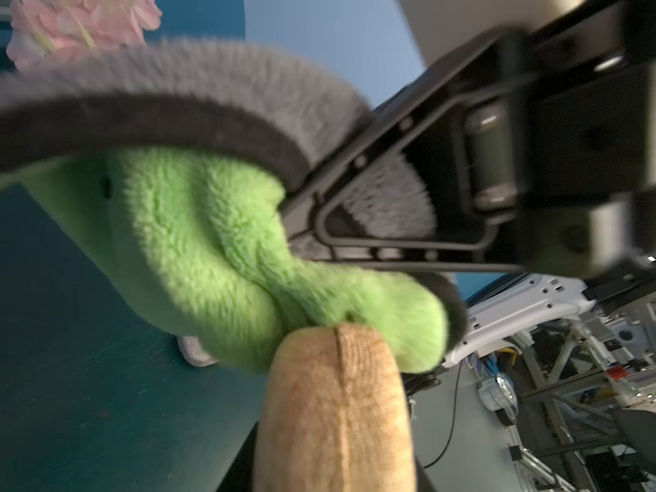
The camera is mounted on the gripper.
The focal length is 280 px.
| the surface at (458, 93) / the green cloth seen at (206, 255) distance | 7.7 centimetres. |
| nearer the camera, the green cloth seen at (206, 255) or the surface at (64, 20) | The green cloth seen at (206, 255). |
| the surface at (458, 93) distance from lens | 7.9 centimetres. |
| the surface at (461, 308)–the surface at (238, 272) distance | 7.0 centimetres. |
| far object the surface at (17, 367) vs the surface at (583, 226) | The surface at (17, 367). |
